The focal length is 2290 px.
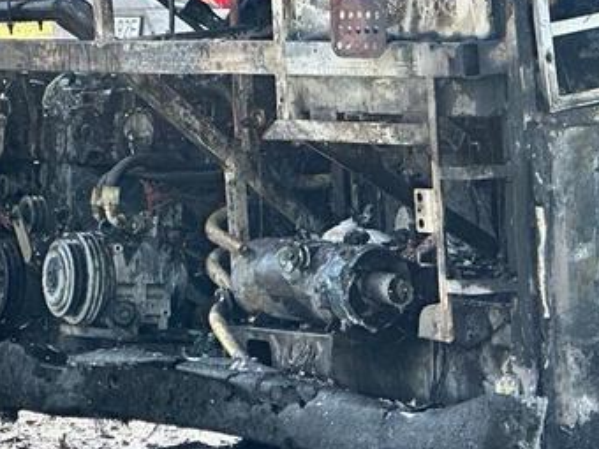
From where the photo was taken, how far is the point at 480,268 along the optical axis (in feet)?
17.9

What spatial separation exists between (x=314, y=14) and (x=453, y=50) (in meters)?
0.55

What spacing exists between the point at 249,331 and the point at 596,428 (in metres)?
1.15

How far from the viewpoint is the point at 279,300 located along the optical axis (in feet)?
19.7

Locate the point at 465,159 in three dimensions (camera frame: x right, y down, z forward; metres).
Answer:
(0.39, -0.15, 5.43)

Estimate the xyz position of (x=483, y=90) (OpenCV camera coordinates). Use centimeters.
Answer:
(43, -31, 532)

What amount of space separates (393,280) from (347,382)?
15.3 inches

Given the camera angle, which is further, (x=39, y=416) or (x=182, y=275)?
(x=39, y=416)

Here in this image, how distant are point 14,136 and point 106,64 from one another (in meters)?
0.79

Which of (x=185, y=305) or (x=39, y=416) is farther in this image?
(x=39, y=416)

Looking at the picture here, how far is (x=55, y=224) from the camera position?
696 cm

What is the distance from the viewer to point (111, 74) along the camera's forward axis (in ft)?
21.3

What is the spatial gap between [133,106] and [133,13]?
2.80 ft

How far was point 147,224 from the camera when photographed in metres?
6.62

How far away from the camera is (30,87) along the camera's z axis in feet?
23.1

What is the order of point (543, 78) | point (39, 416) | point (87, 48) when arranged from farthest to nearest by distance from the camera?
point (39, 416)
point (87, 48)
point (543, 78)

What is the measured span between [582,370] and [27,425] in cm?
277

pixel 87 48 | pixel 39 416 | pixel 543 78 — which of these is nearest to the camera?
pixel 543 78

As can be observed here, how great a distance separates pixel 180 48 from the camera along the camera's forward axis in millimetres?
6096

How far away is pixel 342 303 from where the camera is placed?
5.67m

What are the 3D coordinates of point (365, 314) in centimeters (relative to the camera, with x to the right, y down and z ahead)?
(16, 22, 565)

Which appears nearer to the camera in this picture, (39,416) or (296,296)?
(296,296)

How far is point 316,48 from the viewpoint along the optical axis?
18.6ft
